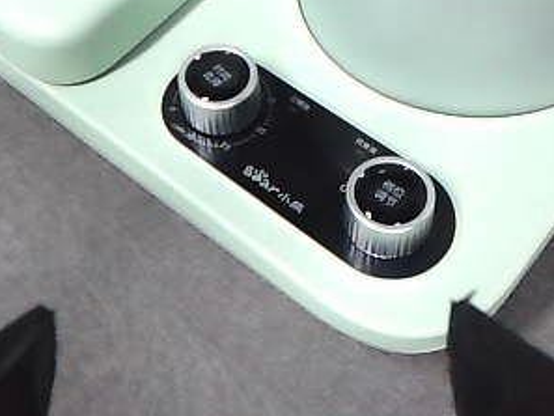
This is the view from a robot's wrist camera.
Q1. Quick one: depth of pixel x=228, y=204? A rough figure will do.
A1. Roughly 33 cm from the viewpoint.

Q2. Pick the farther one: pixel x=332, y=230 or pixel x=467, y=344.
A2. Pixel x=332, y=230, by depth.

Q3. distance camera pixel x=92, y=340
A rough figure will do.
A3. Approximately 37 cm.

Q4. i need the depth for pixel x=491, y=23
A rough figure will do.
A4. It's 30 cm away.

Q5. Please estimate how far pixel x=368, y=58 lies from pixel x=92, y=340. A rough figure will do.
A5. Estimated: 17 cm.

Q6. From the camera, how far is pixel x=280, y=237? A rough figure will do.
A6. 32 cm from the camera.

